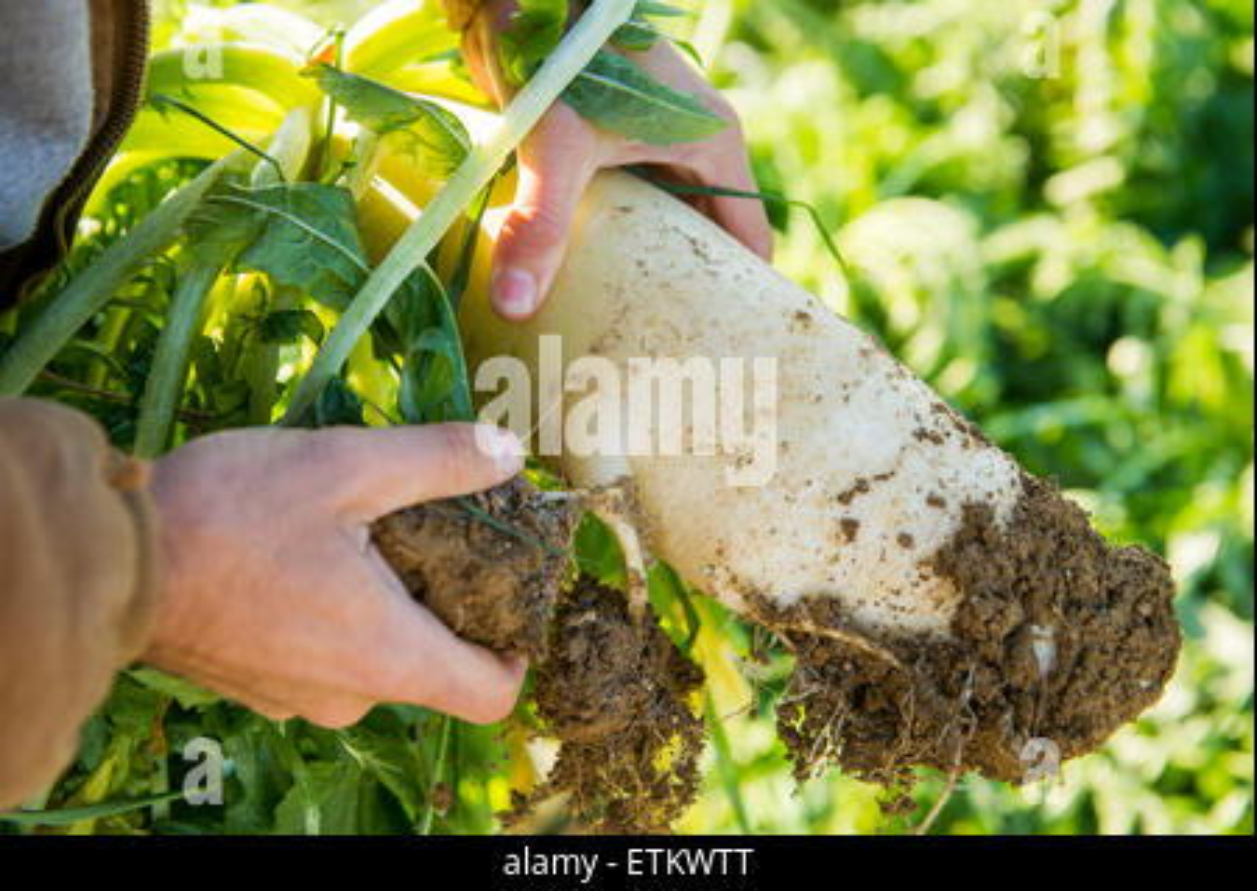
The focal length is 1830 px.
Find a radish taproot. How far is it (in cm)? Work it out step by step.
Location: (847, 515)
Edges: (484, 269), (1104, 738)
Apparent size = √((1104 - 484)² + (738 - 269)²) = 777 px
Actual size ≈ 23.8 cm
Depth = focal length × actual size / apparent size = 1830 × 23.8 / 777 = 56.1 cm
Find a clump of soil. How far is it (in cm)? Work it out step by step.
Location: (987, 657)
Edges: (780, 730), (1171, 590)
Apparent size = √((1171 - 780)² + (730 - 590)²) = 415 px
Actual size ≈ 12.5 cm
Depth = focal length × actual size / apparent size = 1830 × 12.5 / 415 = 55.1 cm
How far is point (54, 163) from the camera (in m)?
0.51
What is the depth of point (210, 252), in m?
0.53
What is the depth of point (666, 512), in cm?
56.6
